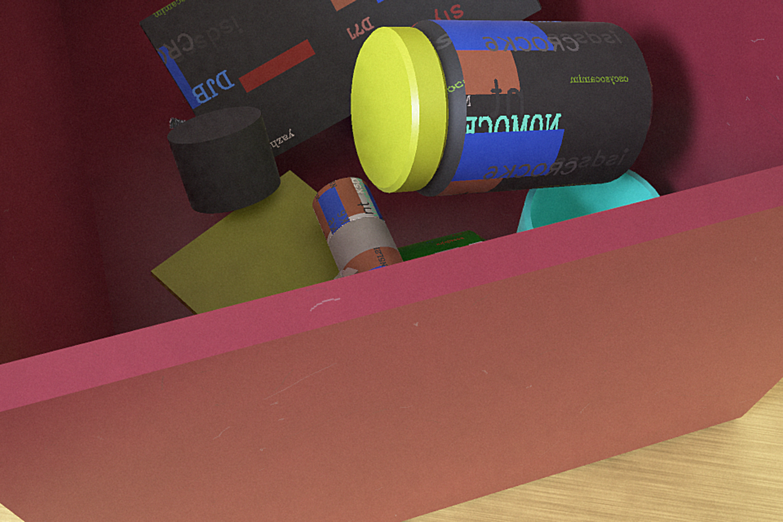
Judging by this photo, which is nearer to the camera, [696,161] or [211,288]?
[211,288]

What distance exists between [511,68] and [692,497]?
0.226m

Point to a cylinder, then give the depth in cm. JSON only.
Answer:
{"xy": [224, 159], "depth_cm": 37.5}

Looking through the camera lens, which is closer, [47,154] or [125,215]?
[47,154]

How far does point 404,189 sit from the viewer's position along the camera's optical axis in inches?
13.72

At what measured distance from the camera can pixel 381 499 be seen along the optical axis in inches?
14.41

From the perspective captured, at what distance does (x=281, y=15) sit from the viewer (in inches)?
17.30

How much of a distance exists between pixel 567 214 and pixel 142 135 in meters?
0.247

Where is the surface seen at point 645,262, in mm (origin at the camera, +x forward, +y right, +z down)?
(241, 69, 0)

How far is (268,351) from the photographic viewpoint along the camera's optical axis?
21.7 cm

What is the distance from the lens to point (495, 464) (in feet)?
1.225

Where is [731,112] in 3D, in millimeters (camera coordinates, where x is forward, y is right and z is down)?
(363, 139, -61)

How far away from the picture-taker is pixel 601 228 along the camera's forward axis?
23.1 centimetres

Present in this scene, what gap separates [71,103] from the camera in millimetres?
505

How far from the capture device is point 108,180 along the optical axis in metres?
0.498

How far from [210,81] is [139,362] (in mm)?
267

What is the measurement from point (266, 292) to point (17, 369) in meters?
0.167

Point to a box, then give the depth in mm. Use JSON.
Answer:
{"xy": [289, 52], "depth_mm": 445}

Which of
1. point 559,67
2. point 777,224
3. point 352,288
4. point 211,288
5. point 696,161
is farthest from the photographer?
point 696,161
